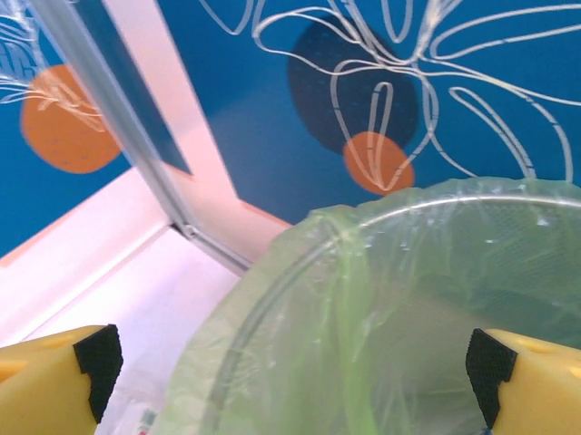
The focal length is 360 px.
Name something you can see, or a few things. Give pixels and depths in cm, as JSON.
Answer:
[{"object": "cream frame post", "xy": [186, 111], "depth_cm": 43.0}]

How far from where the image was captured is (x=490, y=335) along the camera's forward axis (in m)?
0.09

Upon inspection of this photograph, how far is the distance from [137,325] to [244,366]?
43.8 centimetres

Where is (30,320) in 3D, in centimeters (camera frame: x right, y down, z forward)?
(-42.9, 17.1, 58.6)

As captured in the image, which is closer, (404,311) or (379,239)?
(379,239)

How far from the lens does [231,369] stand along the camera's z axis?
6.45 inches

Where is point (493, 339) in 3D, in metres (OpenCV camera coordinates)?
(0.048, 0.029, 0.083)

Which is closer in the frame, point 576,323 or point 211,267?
point 576,323

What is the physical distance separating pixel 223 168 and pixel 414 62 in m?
0.31

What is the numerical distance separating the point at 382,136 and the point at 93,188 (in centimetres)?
51.5

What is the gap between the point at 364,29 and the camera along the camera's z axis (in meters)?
0.21

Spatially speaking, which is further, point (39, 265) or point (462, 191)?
point (39, 265)

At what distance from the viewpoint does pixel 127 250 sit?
0.67 m

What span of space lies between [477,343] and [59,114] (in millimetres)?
600

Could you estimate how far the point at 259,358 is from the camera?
6.86 inches

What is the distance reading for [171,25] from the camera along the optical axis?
33.5cm

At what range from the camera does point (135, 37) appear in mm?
396

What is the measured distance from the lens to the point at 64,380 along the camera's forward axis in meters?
0.07
